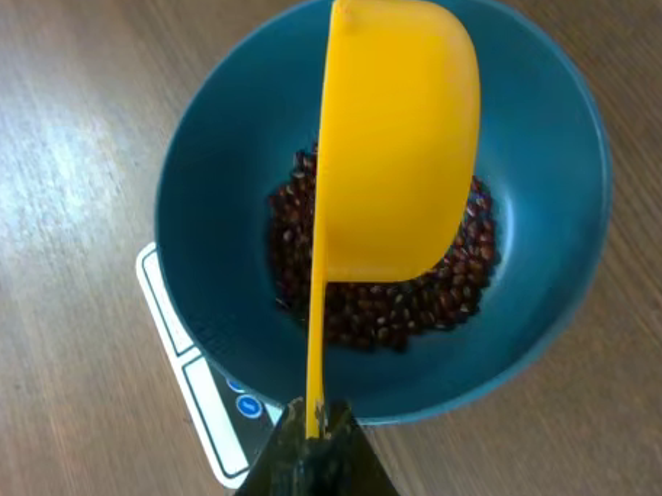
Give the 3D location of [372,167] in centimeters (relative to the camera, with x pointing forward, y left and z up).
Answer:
(9.7, -0.8, 1.7)

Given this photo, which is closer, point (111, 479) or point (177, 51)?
point (111, 479)

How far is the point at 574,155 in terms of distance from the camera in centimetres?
16.7

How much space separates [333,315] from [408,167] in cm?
13.7

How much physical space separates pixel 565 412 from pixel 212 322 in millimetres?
176

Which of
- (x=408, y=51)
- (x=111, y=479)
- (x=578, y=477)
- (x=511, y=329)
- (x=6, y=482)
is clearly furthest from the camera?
(x=6, y=482)

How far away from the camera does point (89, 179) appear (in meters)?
0.343

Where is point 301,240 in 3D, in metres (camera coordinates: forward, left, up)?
(0.244, 0.015, 0.004)

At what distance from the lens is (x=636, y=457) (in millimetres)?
220

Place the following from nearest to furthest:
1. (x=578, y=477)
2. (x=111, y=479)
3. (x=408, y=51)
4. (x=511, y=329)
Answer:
(x=408, y=51) → (x=511, y=329) → (x=578, y=477) → (x=111, y=479)

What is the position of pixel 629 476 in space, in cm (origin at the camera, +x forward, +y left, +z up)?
(21.9, -13.9, -10.7)

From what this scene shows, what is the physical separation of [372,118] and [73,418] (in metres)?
0.307

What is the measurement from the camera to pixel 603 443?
0.225m

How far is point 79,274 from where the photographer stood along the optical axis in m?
0.327

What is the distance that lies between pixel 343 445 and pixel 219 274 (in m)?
0.155

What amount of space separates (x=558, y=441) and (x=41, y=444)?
0.315 meters

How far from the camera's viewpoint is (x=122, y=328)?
1.012 ft

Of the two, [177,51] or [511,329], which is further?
[177,51]

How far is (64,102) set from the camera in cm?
36.6

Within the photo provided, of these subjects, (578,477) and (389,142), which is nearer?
(389,142)

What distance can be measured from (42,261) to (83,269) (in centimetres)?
3.8

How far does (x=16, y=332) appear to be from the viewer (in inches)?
13.06

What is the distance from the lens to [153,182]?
327 mm
